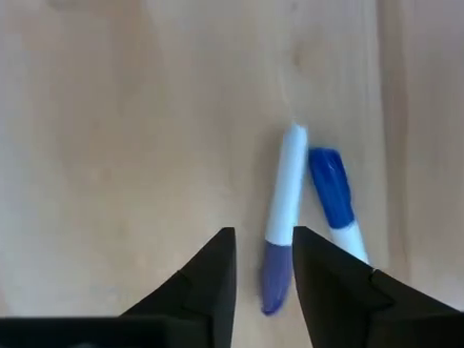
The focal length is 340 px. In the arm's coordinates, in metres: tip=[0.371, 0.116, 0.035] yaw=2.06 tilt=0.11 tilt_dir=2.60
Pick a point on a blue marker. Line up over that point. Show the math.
Blue marker: pixel (333, 197)
Where the gripper would land: (253, 202)
Offset right in the image ≈ 0.032 m
Offset up in the image ≈ 0.003 m
Image right, in the arm's axes = (cos(yaw), sin(yaw)) = (cos(2.06), sin(2.06)) = (-0.470, 0.883)
Image up, in the arm's axes = (-sin(yaw), cos(yaw)) = (-0.883, -0.470)
Move = offset right × image right + offset up × image up = 0.032 × (-0.470, 0.883) + 0.003 × (-0.883, -0.470) = (-0.018, 0.027) m
Goal = tip + move = (0.371, 0.116) + (-0.018, 0.027) = (0.353, 0.143) m
Length of the move = √((-0.018)² + 0.027²) = 0.032 m
Lined up before the move (within 0.02 m)? 0.032 ≥ 0.02, so no
